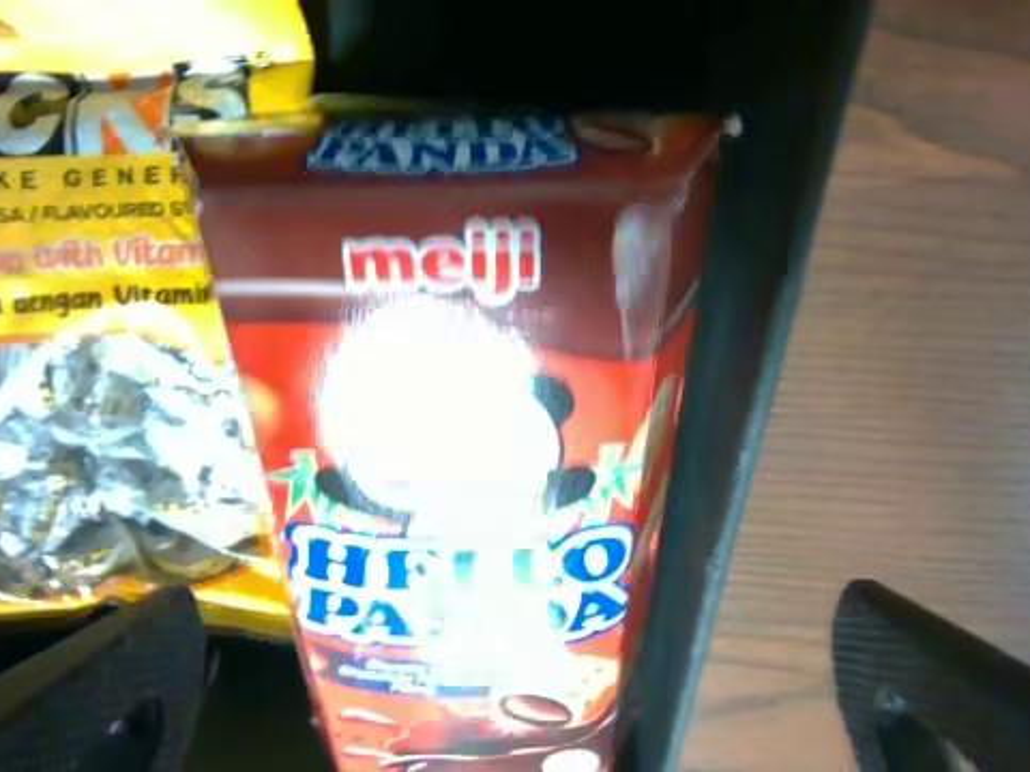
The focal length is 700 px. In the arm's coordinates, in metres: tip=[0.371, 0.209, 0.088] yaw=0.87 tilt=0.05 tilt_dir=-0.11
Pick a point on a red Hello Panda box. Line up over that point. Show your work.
Red Hello Panda box: pixel (473, 494)
Spot straight below the gripper: (503, 552)
Error right in the picture ≈ -0.005 m
Error up in the picture ≈ 0.012 m
Picture right, in the arm's axes = (cos(yaw), sin(yaw)) = (cos(0.87), sin(0.87)) = (0.645, 0.764)
Picture up, in the arm's axes = (-sin(yaw), cos(yaw)) = (-0.764, 0.645)
Move = error right × picture right + error up × picture up = -0.005 × (0.645, 0.764) + 0.012 × (-0.764, 0.645) = (-0.012, 0.004) m
New position = tip + move = (0.371, 0.209) + (-0.012, 0.004) = (0.359, 0.213) m
Length of the move = √((-0.012)² + 0.004²) = 0.013 m
Lined up already (within 0.02 m)? 0.013 < 0.02, so yes
